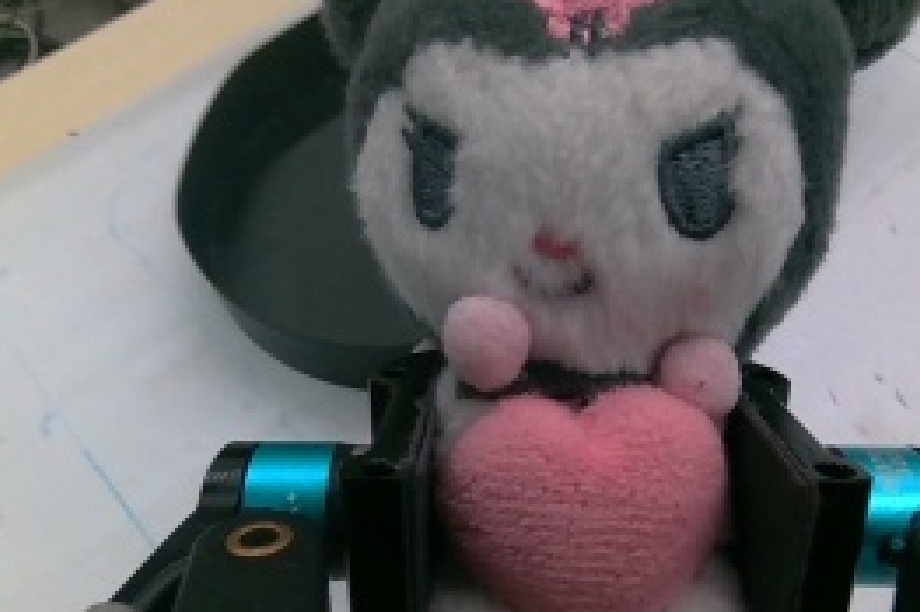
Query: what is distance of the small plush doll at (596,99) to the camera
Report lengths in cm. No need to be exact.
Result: Its depth is about 6 centimeters.
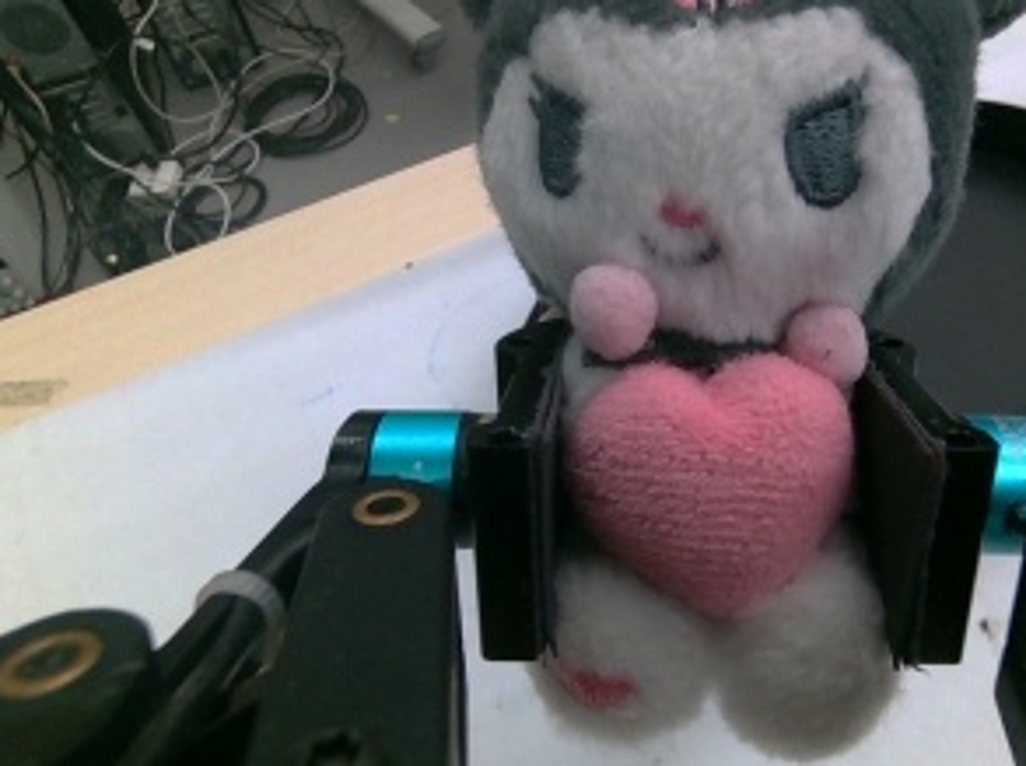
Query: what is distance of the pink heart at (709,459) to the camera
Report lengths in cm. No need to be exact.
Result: Its depth is about 7 centimeters.
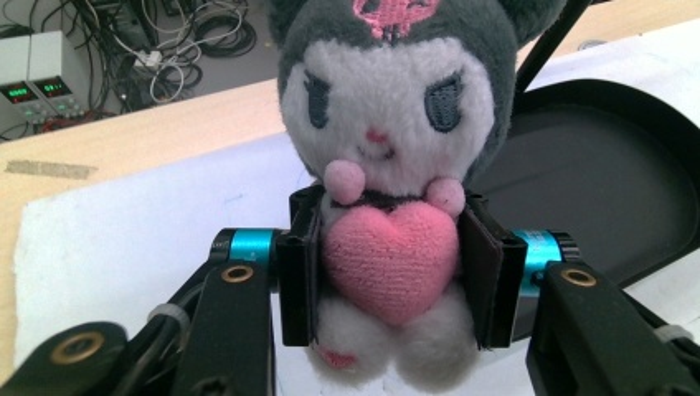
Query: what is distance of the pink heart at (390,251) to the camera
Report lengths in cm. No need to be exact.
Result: Its depth is about 7 centimeters.
